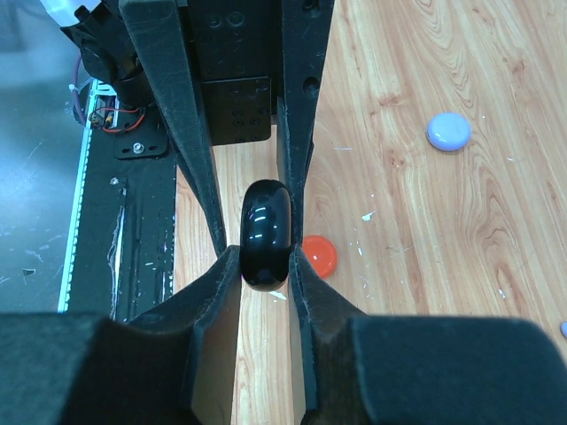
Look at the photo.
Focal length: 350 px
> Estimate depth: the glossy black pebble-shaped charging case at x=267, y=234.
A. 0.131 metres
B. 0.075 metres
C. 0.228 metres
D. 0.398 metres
A
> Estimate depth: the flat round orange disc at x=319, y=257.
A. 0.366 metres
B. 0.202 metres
A
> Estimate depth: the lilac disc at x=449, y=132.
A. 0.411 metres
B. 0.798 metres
A
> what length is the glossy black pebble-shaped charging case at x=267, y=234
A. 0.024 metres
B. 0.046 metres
B
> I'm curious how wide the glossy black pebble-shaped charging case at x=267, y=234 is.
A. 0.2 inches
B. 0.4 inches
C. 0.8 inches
C
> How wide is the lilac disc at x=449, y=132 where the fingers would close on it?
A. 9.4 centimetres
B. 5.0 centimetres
B
